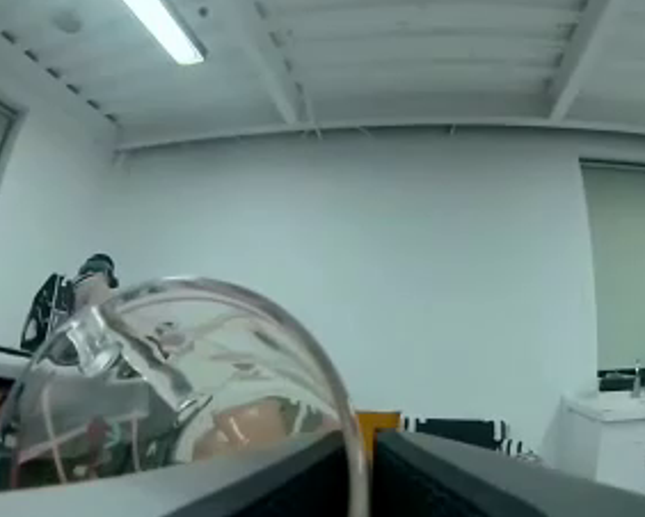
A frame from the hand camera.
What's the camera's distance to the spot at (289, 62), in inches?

Approximately 85.1 inches.

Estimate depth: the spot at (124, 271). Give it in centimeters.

That's 285.1 centimeters.

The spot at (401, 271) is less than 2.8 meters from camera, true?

yes

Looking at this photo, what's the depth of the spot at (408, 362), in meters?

2.088 meters from the camera.

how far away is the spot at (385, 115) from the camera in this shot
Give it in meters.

Approximately 2.344 meters.

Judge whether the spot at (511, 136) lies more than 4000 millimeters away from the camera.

no

